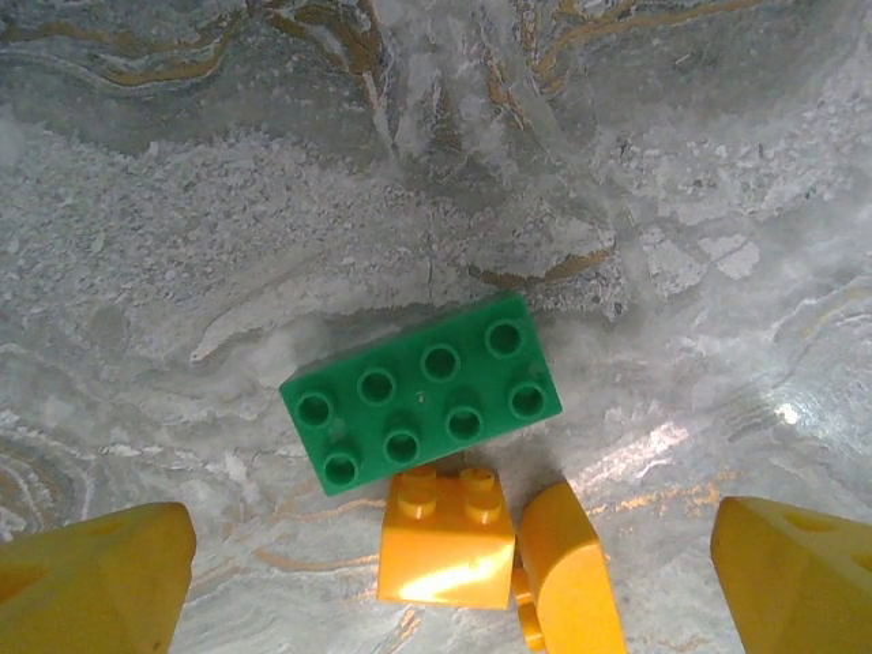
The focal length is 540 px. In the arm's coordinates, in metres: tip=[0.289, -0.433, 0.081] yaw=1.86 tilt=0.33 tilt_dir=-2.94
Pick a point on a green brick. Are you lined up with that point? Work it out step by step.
Green brick: pixel (424, 410)
Where the gripper would land: (445, 452)
Error right in the image: about -0.005 m
Error up in the image: about 0.010 m
Image right, in the arm's axes = (cos(yaw), sin(yaw)) = (cos(1.86), sin(1.86)) = (-0.285, 0.958)
Image up, in the arm's axes = (-sin(yaw), cos(yaw)) = (-0.958, -0.285)
Move = error right * image right + error up * image up = -0.005 * (-0.285, 0.958) + 0.010 * (-0.958, -0.285) = (-0.008, -0.008) m
New position = tip + move = (0.289, -0.433) + (-0.008, -0.008) = (0.281, -0.441) m
Distance to move = sqrt((-0.008)^2 + (-0.008)^2) = 0.011 m
Lined up (within 0.02 m)? 0.011 < 0.02, so yes
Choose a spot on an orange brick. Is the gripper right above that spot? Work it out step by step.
Orange brick: pixel (448, 536)
Where the gripper would land: (445, 452)
Error right in the image: about 0.001 m
Error up in the image: about -0.017 m
Image right, in the arm's axes = (cos(yaw), sin(yaw)) = (cos(1.86), sin(1.86)) = (-0.285, 0.958)
Image up, in the arm's axes = (-sin(yaw), cos(yaw)) = (-0.958, -0.285)
Move = error right * image right + error up * image up = 0.001 * (-0.285, 0.958) + (-0.017) * (-0.958, -0.285) = (0.016, 0.006) m
New position = tip + move = (0.289, -0.433) + (0.016, 0.006) = (0.305, -0.427) m
Distance to move = sqrt(0.016^2 + 0.006^2) = 0.017 m
Lined up (within 0.02 m)? 0.017 < 0.02, so yes
